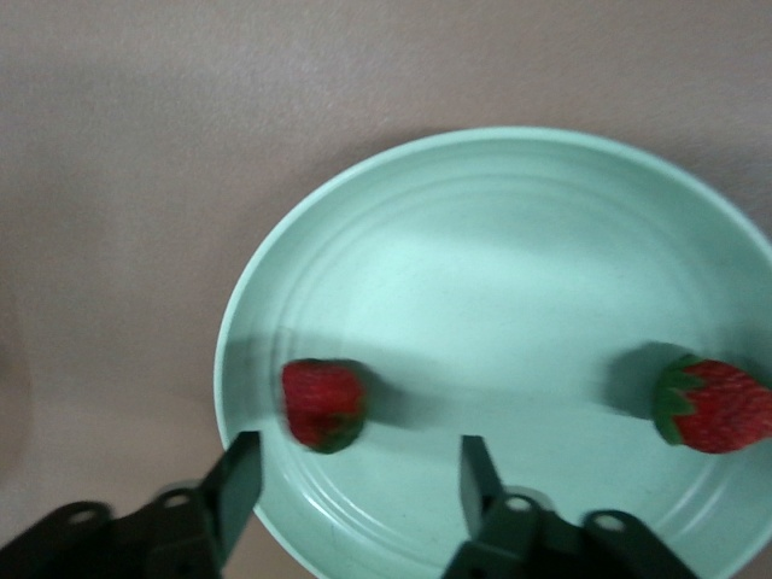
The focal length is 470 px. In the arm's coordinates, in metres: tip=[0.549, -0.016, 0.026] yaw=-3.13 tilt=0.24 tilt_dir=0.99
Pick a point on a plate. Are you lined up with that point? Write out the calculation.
Plate: at (507, 241)
Spot straight below the gripper: (373, 428)
Gap right in the image ≈ 0.049 m
Gap up in the image ≈ 0.077 m
Image right, in the arm's axes = (cos(yaw), sin(yaw)) = (cos(-3.13), sin(-3.13)) = (-1.000, -0.012)
Image up, in the arm's axes = (-sin(yaw), cos(yaw)) = (0.012, -1.000)
Move = gap right * image right + gap up * image up = 0.049 * (-1.000, -0.012) + 0.077 * (0.012, -1.000) = (-0.048, -0.078) m
Target = tip + move = (0.549, -0.016) + (-0.048, -0.078) = (0.501, -0.094) m
Length of the move = sqrt((-0.048)^2 + (-0.078)^2) = 0.092 m
Lined up (within 0.02 m)? 0.092 >= 0.02, so no
